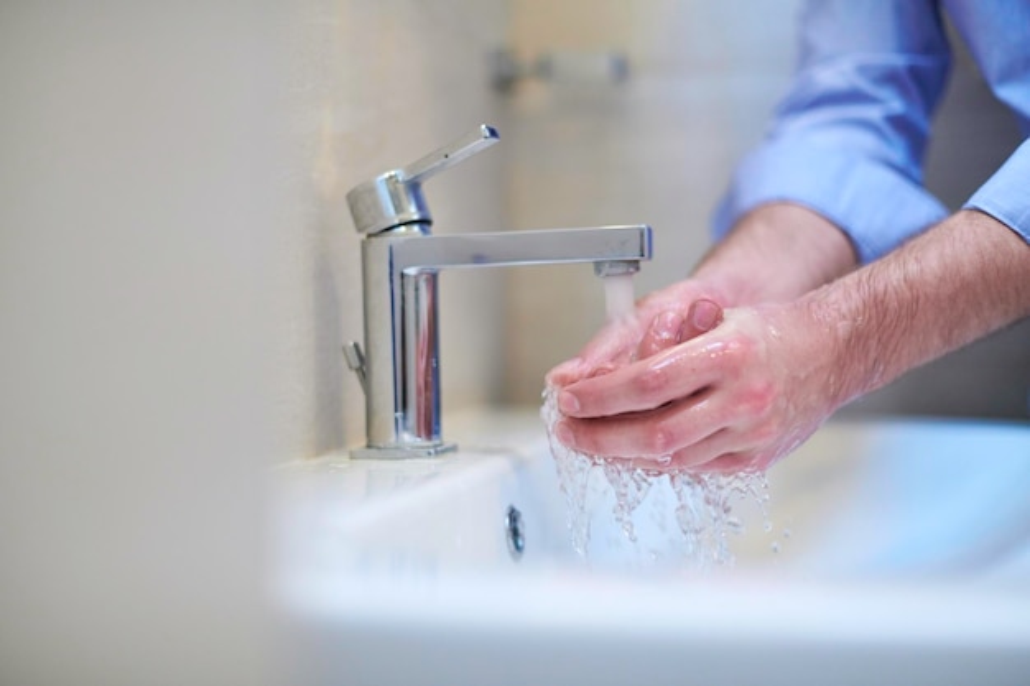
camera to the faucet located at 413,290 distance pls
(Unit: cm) roughly 87.2 centimetres
